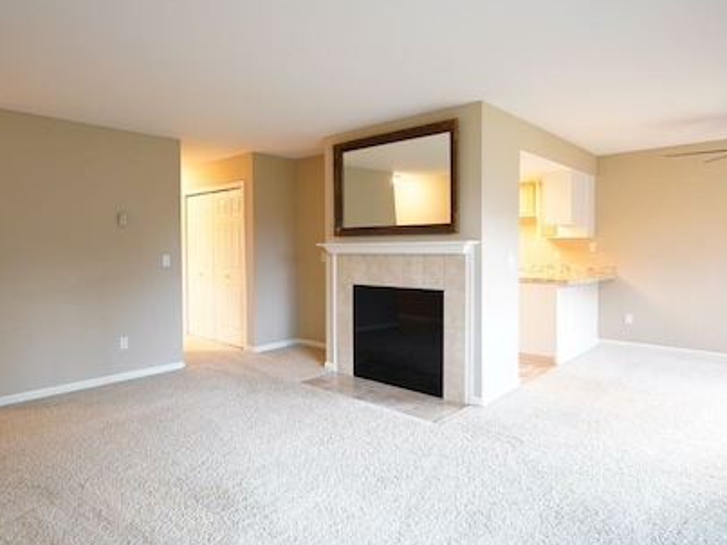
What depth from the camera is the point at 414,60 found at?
3.01 meters

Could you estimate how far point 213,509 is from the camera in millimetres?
2389

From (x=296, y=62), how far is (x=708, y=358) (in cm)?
564

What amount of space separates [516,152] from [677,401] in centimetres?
252

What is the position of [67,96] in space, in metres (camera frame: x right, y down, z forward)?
(-2.29, -1.37, 3.53)

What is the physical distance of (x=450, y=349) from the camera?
4.17 metres

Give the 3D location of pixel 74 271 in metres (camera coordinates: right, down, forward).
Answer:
(-2.66, -0.02, 4.27)

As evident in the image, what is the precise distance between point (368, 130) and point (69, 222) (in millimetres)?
2924

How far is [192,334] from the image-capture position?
274 inches

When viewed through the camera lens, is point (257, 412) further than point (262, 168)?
No

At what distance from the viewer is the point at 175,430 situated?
339 centimetres

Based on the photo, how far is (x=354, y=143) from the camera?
4.72 metres

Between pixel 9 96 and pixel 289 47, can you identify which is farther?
pixel 9 96

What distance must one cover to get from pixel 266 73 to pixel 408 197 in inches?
70.1

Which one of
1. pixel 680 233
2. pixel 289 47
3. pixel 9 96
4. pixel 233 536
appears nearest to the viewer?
pixel 233 536

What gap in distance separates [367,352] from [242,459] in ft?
6.93

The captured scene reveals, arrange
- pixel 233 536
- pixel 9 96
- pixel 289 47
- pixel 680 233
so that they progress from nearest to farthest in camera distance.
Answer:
1. pixel 233 536
2. pixel 289 47
3. pixel 9 96
4. pixel 680 233

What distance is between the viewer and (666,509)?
2.49 meters

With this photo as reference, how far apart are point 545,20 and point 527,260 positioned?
15.4 ft

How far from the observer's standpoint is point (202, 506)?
7.94 ft

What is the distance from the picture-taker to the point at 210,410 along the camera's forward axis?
3799 millimetres

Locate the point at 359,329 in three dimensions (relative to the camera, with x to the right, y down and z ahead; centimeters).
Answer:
(-5, 58, 494)

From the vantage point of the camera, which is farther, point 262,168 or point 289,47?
point 262,168
